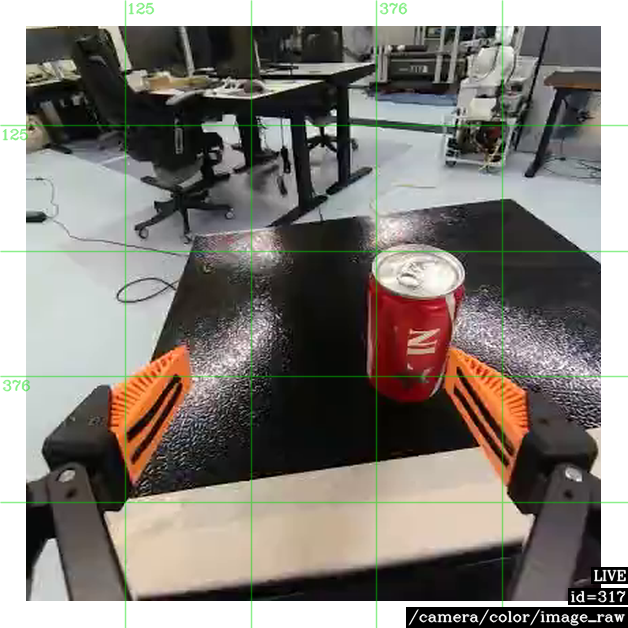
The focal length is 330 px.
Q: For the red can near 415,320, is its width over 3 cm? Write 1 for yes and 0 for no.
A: 1
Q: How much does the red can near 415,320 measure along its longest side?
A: At its longest, the red can near 415,320 measures roughly 11.5 cm.
